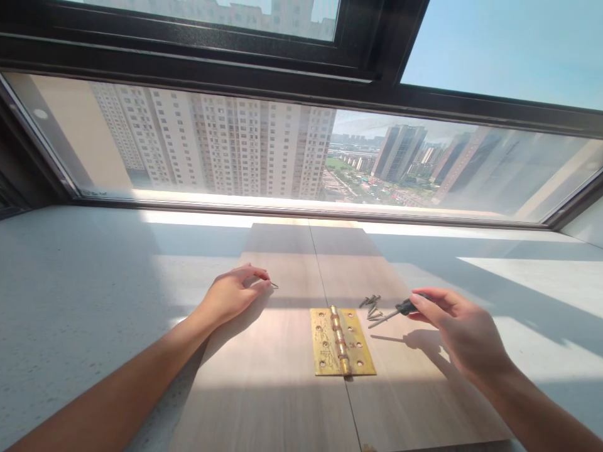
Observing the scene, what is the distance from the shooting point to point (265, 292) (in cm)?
32.8

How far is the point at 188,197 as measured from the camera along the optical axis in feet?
2.464

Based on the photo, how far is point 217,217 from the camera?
2.031ft

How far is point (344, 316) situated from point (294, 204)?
61.3cm

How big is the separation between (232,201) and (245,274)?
1.788 ft

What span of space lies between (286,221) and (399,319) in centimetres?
41.8

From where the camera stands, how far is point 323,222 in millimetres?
618

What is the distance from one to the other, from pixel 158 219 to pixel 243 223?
0.806ft

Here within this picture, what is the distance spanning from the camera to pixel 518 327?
1.099ft

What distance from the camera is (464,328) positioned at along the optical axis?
21.0cm

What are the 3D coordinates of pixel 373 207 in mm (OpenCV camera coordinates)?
(334, -116, 898)

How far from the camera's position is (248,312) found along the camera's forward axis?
303 mm

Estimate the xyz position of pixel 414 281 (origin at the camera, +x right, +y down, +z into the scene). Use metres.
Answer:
(0.236, 0.153, 0.408)

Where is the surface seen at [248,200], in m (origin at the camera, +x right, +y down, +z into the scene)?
(-0.217, -0.136, 0.801)

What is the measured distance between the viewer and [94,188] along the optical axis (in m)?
0.661

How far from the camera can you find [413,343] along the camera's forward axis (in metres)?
0.281
